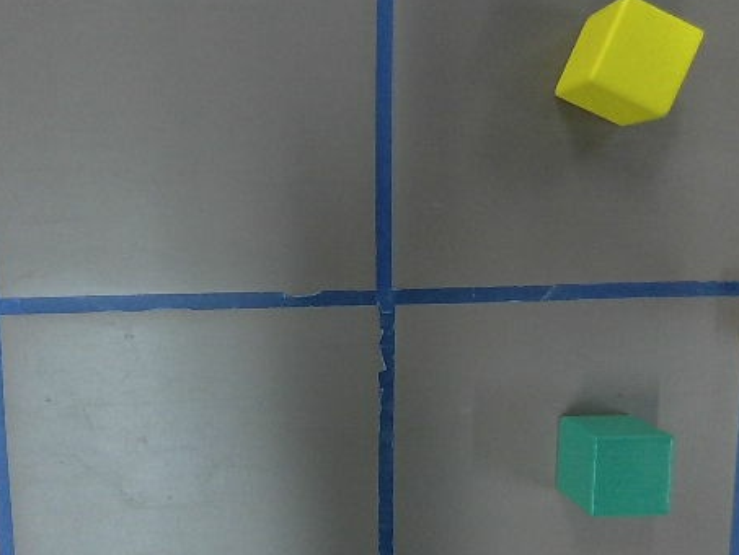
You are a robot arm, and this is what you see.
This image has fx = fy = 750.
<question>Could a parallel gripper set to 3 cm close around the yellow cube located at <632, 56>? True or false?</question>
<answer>false</answer>
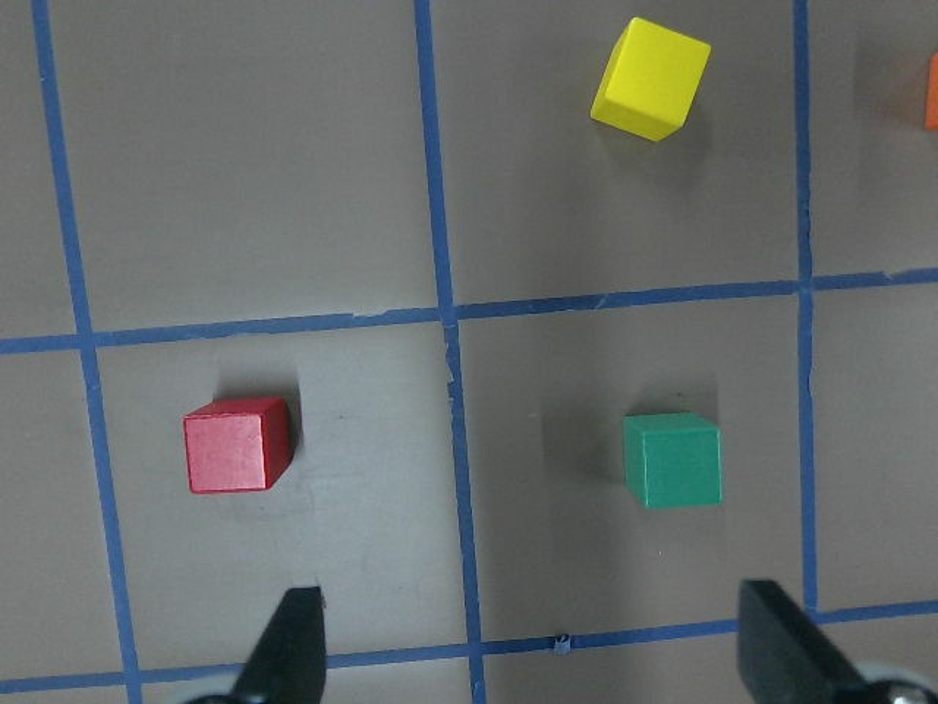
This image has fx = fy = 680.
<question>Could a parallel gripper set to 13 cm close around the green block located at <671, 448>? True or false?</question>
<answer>true</answer>
